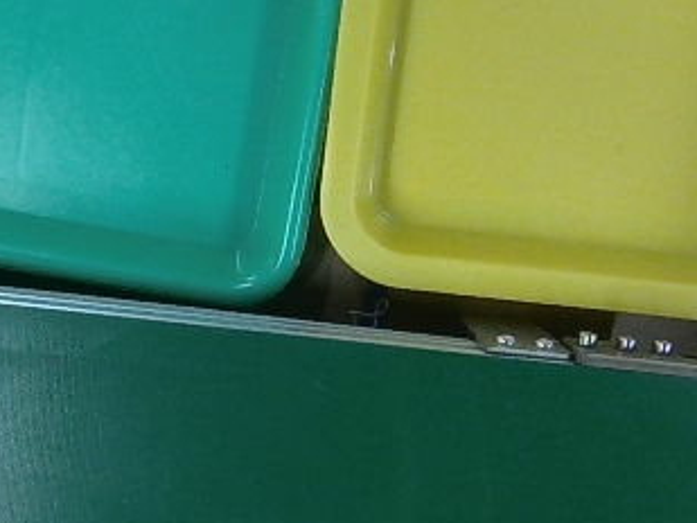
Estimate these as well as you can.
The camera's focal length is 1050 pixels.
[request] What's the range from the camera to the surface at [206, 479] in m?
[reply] Approx. 0.402 m.
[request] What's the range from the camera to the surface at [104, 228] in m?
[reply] Approx. 0.456 m.
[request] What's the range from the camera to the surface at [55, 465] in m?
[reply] Approx. 0.400 m.
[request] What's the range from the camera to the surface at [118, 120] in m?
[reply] Approx. 0.450 m.
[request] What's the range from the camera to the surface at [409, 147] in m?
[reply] Approx. 0.455 m.
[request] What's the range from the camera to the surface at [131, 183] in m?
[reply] Approx. 0.454 m.
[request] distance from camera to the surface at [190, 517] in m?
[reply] Approx. 0.404 m.
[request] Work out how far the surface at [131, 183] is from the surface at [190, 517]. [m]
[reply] Approx. 0.147 m.
